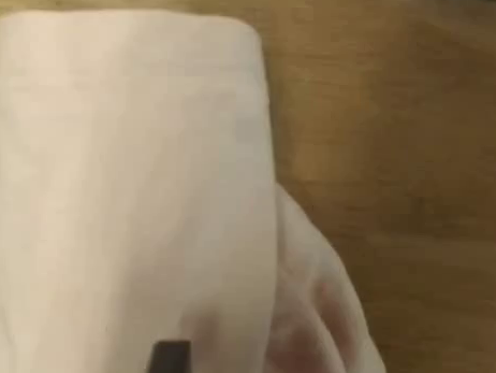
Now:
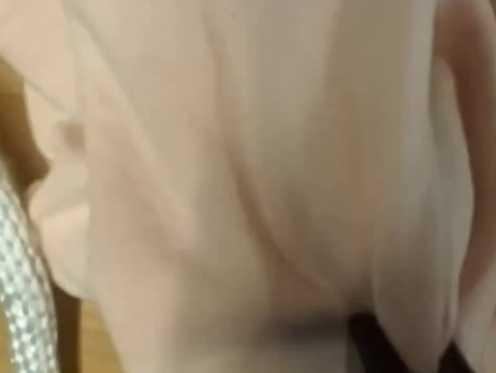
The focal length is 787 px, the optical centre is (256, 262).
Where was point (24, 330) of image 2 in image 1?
out of view
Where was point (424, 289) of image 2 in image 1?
out of view
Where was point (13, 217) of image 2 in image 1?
out of view
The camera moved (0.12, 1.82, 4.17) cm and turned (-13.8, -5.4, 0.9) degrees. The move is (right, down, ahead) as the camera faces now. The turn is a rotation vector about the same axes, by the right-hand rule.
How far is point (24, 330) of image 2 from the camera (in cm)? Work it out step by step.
Same point in image 1: out of view, so can't triangulate
Estimated depth ≈ 22.9 cm
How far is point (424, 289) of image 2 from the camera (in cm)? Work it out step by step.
Same point in image 1: out of view, so can't triangulate
Estimated depth ≈ 15.4 cm
